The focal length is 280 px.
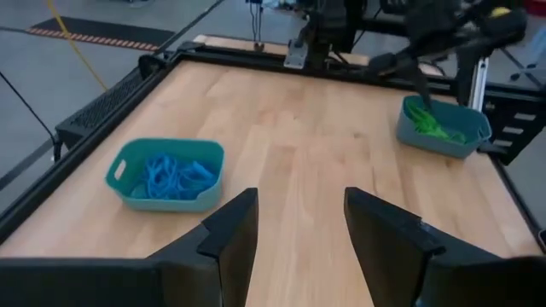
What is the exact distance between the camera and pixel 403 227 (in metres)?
0.07

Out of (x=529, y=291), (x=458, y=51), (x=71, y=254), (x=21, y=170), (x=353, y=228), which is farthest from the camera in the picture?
(x=21, y=170)

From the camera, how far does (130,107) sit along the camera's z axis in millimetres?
566

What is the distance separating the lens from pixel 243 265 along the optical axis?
8.2 centimetres

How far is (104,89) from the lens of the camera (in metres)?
2.16

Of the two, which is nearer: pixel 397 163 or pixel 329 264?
pixel 329 264

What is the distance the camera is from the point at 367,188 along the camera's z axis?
17.95 inches

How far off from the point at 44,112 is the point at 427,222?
96.34 inches

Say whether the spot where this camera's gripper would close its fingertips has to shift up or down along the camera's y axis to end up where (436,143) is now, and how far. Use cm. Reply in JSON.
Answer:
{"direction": "up", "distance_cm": 4.3}

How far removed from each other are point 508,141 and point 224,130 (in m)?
0.74

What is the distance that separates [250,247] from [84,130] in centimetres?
105.9

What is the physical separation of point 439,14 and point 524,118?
1.698ft

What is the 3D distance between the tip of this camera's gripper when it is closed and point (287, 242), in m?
0.28

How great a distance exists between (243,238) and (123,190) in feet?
1.23

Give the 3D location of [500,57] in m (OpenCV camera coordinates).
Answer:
(2.441, -1.072, 2.964)

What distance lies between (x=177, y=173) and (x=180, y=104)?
0.24 m

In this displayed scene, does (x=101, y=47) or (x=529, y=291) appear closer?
(x=529, y=291)

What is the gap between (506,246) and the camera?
391mm

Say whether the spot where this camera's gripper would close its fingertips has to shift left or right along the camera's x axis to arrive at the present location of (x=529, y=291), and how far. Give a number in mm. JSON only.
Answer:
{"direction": "right", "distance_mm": 24}

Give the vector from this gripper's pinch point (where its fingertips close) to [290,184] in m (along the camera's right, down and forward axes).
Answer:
(0.015, 0.027, 0.343)

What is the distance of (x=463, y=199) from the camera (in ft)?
1.48

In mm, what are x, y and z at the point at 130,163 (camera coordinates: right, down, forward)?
(-219, 11, 417)

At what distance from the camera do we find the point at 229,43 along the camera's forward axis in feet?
2.73

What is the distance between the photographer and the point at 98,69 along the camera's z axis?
236.5 cm

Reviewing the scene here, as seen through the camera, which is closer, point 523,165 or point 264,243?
point 264,243

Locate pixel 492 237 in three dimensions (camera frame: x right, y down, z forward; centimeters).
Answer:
(31.9, 11.9, 40.1)

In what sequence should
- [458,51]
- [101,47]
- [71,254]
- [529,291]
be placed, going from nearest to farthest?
[529,291] → [71,254] → [458,51] → [101,47]
